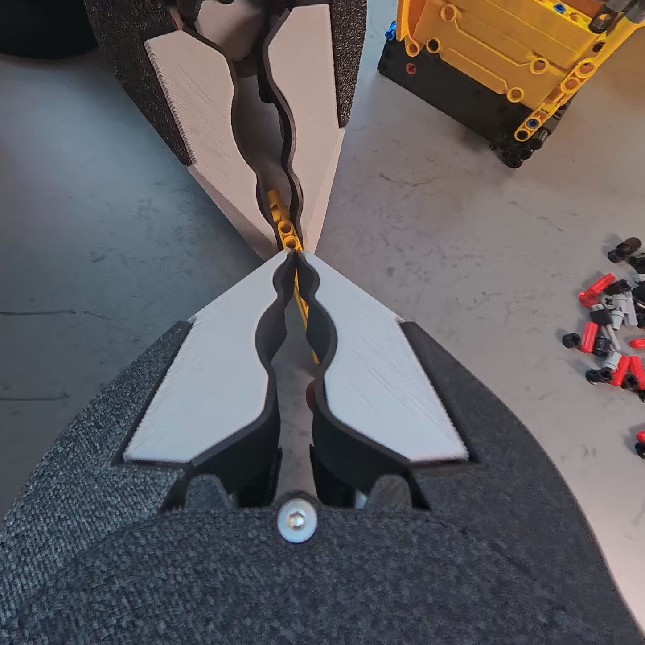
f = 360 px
The spot at x=471, y=245: more than 10 inches from the lens or not? (yes/no) Answer: No
The spot at x=404, y=394: more than 2 inches from the lens or not? (yes/no) Answer: Yes
The spot at x=69, y=47: more than 13 inches from the lens or not? (yes/no) Answer: No
The spot at x=398, y=462: more than 2 inches from the lens or not? (yes/no) Answer: Yes
The spot at x=234, y=429: more than 3.4 inches from the lens or not? (yes/no) Answer: No
The spot at x=28, y=149: more than 3 inches from the lens or not? (yes/no) Answer: Yes
